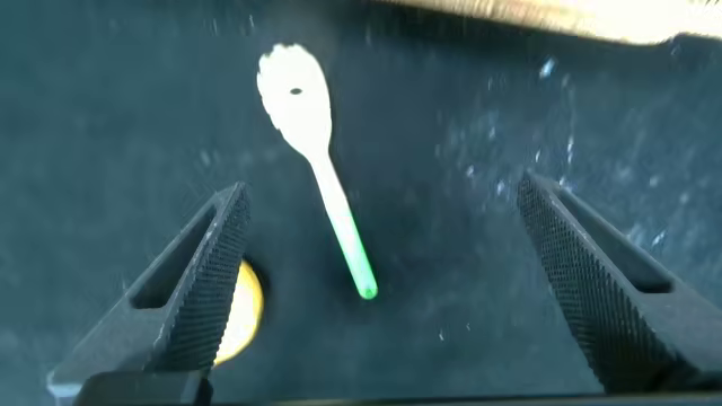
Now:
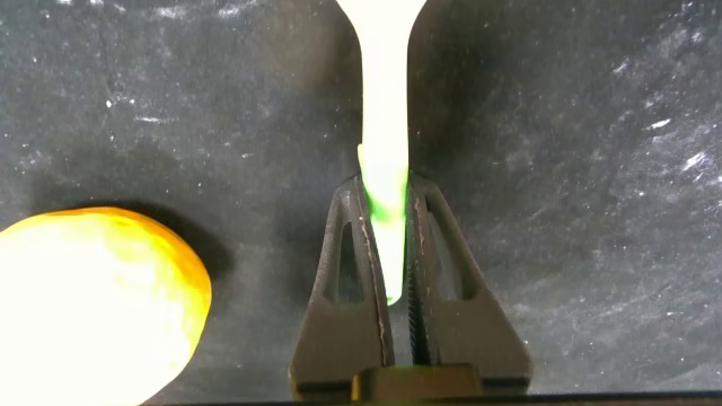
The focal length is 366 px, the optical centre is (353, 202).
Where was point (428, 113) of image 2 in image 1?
[358, 182]
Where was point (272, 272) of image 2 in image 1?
[293, 286]
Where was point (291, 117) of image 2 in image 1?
[297, 193]
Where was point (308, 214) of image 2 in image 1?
[310, 244]
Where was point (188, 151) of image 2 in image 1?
[249, 216]
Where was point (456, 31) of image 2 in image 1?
[361, 147]
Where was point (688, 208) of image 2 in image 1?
[513, 213]
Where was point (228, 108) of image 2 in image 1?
[268, 193]
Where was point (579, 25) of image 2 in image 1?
[412, 137]
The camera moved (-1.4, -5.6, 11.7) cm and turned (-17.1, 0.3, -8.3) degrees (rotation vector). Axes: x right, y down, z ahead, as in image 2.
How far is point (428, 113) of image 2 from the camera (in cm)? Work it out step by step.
Match in image 1: (358, 182)
Lens distortion: small
Without the rotation = (358, 182) rotated by (17.1, -0.3, 8.3) degrees = (368, 68)
Disparity in x = 368 - 428 = -60 px
Pixels from centre = 368 - 353 = 15 px
Depth = (focal length · move right - pixels from centre · move ahead) / disparity = (366 · (-1.4) - 15 · 11.7) / (-60) = (-512.4 - 175.5) / (-60) = -687.9 / (-60) = 11.5 cm
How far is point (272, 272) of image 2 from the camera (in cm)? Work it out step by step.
Match in image 1: (293, 286)
Lens distortion: small
Without the rotation = (293, 286) rotated by (17.1, -0.3, 8.3) degrees = (289, 166)
Disparity in y = 166 - 272 = -106 px
Pixels from centre = 166 - 202 = -36 px
Depth = (focal length · move down - pixels from centre · move ahead) / disparity = (366 · (-5.6) - (-36) · 11.7) / (-106) = (-2049.6 - (-421.2)) / (-106) = -1628.4 / (-106) = 15.4 cm
